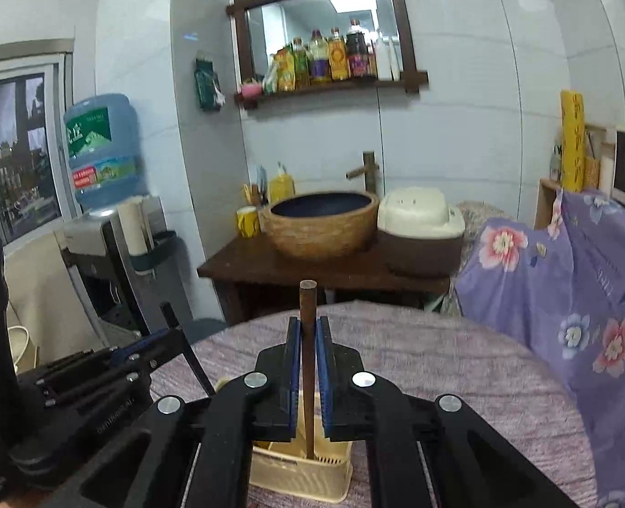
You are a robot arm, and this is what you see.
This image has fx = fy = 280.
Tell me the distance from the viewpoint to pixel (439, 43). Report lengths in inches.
30.1 in
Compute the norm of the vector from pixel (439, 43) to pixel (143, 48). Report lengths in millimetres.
1100 mm
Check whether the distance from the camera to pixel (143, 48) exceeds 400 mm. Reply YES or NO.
YES
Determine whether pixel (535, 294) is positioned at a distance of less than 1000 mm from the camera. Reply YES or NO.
YES
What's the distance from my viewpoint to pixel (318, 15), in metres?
0.840 m
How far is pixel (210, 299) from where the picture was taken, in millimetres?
1044 mm
